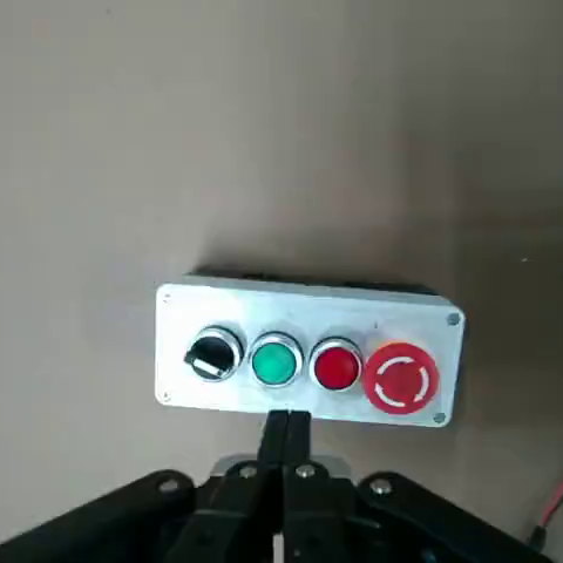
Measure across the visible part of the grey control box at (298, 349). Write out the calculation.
Actual size ≈ 16.9 cm
Edge pixels: (155, 339), (458, 361)
Size in pixels = √((458 − 155)² + (361 − 339)²) = 304 px
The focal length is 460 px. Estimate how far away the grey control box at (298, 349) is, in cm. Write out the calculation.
Depth = focal length × actual size ÷ size in pixels = 460 × 16.9 ÷ 304 = 25.6 cm
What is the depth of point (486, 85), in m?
0.290
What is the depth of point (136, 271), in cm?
31.3
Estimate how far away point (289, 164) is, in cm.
30.0
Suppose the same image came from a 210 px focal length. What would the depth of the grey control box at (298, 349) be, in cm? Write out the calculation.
Depth = focal length × actual size ÷ size in pixels = 210 × 16.9 ÷ 304 = 11.7 cm
